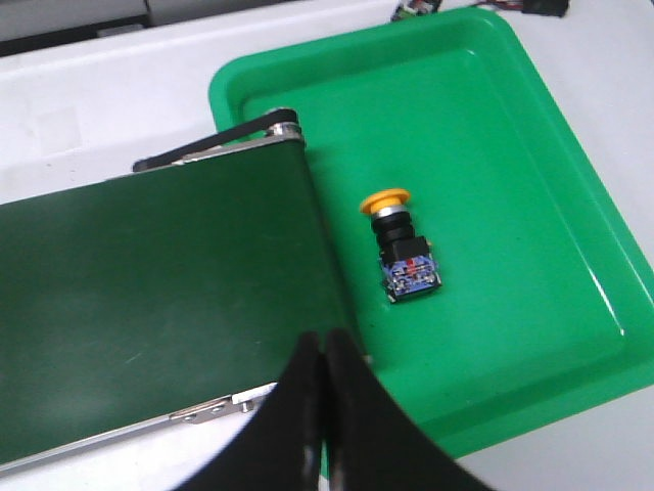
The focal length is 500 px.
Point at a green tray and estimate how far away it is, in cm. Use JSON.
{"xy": [434, 106], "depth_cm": 43.1}
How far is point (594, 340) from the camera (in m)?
0.352
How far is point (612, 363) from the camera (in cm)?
33.1
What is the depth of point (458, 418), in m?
0.320
